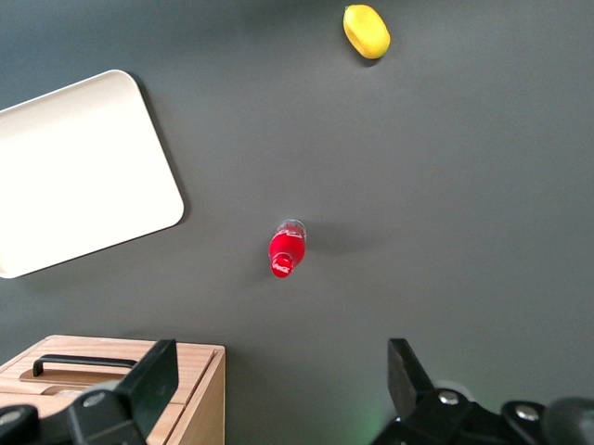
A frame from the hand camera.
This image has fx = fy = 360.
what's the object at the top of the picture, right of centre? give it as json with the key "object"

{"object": "yellow fruit, looks like a lemon"}

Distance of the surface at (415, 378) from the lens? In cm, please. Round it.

11

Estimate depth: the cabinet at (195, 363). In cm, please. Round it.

61

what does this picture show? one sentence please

a grey surface seen from above with a white tray, a small red coca-cola bottle, a yellow lemon-like fruit and a wooden box with a black handle, plus black gripper parts along the bottom edge.

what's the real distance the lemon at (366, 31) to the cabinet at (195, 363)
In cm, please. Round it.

60

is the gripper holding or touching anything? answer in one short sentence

no, there's nothing held between the gripper's fingers.

